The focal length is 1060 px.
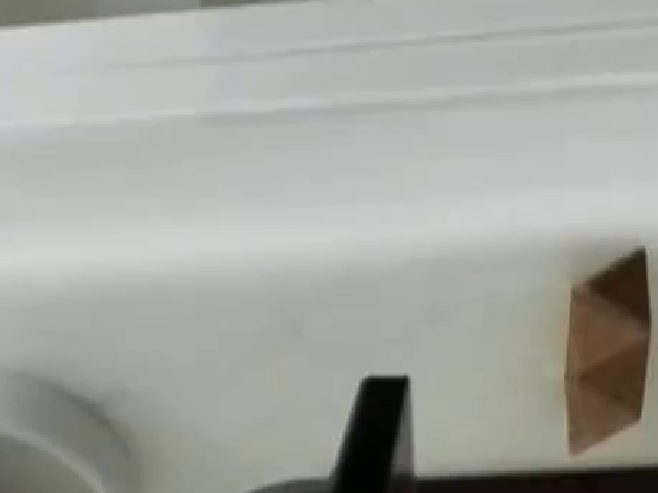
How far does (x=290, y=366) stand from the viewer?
32.6cm

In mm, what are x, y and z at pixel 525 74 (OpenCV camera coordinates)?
(69, -61, 367)

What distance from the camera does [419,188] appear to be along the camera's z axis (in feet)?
1.03

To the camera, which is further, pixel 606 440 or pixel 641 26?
pixel 641 26

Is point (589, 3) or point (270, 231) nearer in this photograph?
point (270, 231)

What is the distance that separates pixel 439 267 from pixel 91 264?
99 millimetres

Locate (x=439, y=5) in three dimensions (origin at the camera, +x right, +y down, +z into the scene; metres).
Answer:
(0.045, -0.098, 0.430)

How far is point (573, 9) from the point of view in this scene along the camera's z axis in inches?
16.13

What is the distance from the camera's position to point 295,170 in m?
0.33

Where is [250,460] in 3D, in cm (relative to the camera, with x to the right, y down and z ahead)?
(-2.4, 6.9, 34.7)

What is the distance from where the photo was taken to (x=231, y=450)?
0.34 m

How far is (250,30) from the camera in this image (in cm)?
43.1

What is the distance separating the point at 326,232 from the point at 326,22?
0.15 metres

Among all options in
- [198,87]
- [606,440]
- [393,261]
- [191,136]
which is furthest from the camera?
[198,87]

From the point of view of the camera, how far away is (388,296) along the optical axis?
1.018ft

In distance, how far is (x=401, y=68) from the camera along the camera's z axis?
385 millimetres

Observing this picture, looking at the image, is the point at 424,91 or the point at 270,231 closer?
the point at 270,231

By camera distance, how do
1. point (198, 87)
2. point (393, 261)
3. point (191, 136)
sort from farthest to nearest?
point (198, 87)
point (191, 136)
point (393, 261)

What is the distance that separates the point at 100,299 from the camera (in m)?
0.32

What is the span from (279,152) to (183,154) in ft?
0.10

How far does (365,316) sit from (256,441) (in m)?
0.06

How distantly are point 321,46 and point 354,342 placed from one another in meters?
0.14

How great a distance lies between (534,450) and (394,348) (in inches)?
2.43
